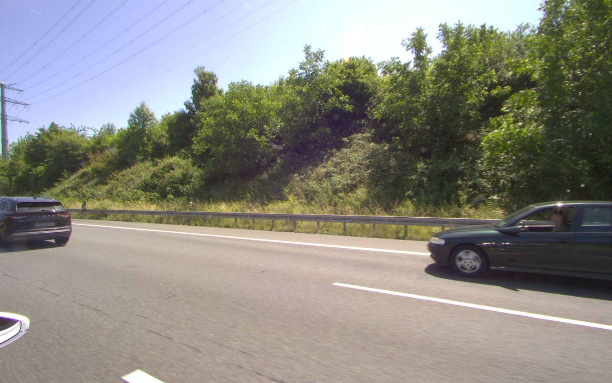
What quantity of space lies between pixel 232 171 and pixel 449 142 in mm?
14469

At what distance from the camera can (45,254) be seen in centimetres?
870

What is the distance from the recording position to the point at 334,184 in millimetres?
18196

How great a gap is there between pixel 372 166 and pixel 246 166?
964 cm

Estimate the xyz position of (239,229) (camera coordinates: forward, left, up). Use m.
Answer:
(16.01, 3.44, -1.56)

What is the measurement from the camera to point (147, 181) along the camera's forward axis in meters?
28.8

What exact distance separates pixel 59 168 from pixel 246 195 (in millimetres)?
40376

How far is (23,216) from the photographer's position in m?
9.21

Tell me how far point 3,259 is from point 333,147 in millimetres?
18473

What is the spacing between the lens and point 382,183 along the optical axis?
1724 centimetres

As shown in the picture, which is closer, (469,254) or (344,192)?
(469,254)

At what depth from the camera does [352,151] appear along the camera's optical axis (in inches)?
830

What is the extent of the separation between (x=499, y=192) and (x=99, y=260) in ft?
50.6

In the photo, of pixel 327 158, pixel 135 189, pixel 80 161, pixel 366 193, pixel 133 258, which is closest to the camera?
pixel 133 258

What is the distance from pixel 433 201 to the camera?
14988mm

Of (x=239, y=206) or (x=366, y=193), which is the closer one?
(x=366, y=193)

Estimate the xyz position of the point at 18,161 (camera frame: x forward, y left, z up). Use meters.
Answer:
(56.76, 52.31, 6.33)

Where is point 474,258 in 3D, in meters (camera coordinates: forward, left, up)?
(5.88, -3.16, -1.11)

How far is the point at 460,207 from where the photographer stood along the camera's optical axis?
1442 centimetres

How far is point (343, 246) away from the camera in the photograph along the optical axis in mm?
9843

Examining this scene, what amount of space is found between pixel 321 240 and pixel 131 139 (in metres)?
41.3

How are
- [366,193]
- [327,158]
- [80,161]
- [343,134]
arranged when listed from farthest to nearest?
[80,161], [343,134], [327,158], [366,193]

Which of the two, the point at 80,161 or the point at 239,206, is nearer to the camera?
the point at 239,206
